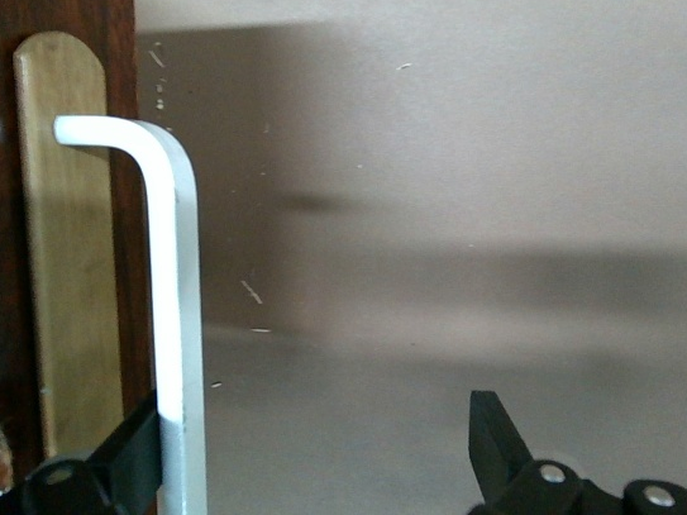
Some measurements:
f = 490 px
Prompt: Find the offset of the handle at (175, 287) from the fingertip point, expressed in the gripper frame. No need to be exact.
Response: 3 cm to the left, 5 cm up and 4 cm back

